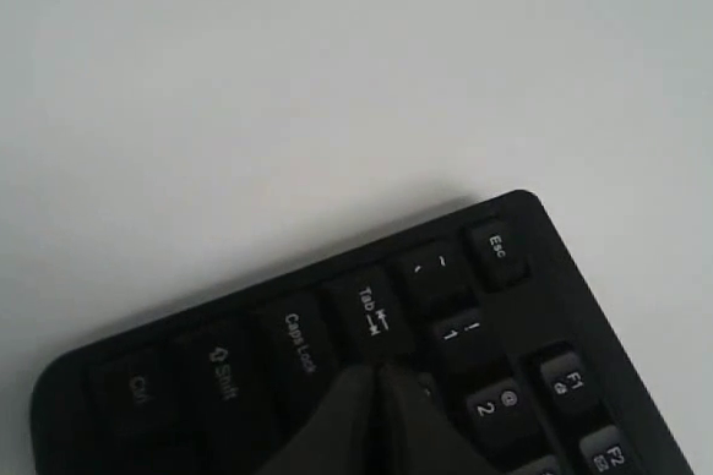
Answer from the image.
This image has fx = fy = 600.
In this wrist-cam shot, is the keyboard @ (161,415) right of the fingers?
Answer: No
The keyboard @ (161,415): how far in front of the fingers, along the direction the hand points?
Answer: 17 mm in the pointing direction.
